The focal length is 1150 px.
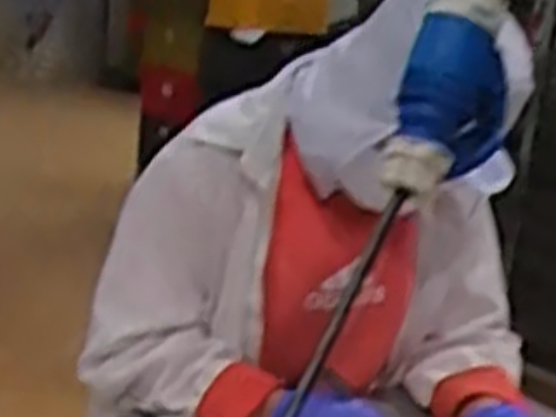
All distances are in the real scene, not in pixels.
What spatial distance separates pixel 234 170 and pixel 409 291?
0.292 metres

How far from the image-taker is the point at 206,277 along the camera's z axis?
1358mm

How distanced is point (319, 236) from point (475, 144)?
1.939 feet

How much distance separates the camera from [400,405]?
1.497 metres

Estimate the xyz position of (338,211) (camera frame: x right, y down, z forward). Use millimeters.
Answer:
(72, 4, 1393)

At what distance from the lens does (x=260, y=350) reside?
139.2 cm

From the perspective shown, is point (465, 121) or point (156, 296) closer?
point (465, 121)

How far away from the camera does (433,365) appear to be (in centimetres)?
146.8

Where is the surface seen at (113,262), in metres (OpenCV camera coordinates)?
(-0.197, 0.064, 1.369)

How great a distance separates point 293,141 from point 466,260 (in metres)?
0.303

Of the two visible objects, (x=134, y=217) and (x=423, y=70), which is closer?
(x=423, y=70)

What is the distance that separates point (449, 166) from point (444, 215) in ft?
2.248

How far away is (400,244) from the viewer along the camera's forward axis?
1.437 metres

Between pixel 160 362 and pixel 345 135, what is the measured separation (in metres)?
0.344

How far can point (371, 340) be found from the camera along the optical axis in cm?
147.8

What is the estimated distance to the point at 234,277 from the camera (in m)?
1.369

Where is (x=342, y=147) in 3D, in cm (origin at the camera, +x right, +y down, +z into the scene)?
(7.5, -7.1, 137.4)

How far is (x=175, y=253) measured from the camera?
1343mm

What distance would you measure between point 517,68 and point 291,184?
28.3 centimetres

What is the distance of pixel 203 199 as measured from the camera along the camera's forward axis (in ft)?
4.432

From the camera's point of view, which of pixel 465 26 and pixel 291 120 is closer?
pixel 465 26
